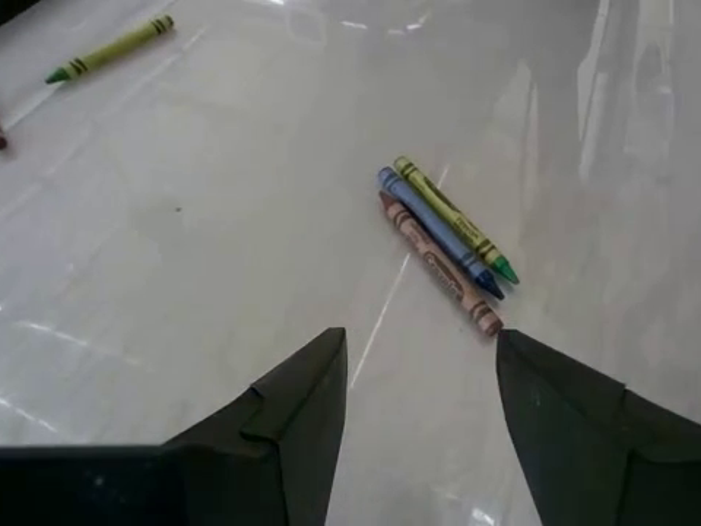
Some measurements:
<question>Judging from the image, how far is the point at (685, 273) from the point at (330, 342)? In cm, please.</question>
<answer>approx 20.3 centimetres</answer>
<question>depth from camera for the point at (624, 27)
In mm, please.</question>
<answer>Around 339 millimetres.</answer>
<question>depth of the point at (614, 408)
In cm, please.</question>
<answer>Around 6.6 centimetres.</answer>
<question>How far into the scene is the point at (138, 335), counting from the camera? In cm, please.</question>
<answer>Its depth is about 20.4 centimetres.</answer>
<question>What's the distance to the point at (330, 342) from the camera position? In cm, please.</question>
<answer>Around 9.6 centimetres.</answer>
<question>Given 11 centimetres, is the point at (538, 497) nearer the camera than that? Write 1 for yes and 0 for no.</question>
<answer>1</answer>
